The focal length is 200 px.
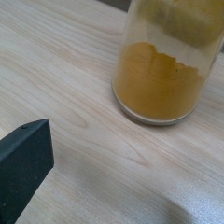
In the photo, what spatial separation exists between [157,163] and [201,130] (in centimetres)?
4.5

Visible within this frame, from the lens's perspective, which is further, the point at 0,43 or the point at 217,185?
the point at 0,43

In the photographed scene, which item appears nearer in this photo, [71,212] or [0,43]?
[71,212]

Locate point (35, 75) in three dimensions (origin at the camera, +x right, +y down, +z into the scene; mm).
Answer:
(-56, -27, 157)

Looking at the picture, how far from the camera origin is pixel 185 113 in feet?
0.43

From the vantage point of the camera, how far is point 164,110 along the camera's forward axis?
0.412 feet

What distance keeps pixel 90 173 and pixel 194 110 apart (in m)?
0.09

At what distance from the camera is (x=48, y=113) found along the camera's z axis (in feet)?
0.45

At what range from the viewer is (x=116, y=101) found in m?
0.15

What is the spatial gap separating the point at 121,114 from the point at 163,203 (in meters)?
0.06

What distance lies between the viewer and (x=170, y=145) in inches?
5.05

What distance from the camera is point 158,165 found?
0.388ft

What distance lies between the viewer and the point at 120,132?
13.1 cm

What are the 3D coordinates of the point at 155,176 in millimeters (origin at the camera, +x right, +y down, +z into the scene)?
(25, 37, 114)

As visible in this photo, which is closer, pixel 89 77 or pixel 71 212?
pixel 71 212

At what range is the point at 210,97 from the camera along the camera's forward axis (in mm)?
161

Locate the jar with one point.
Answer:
(167, 70)

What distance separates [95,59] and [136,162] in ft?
0.33
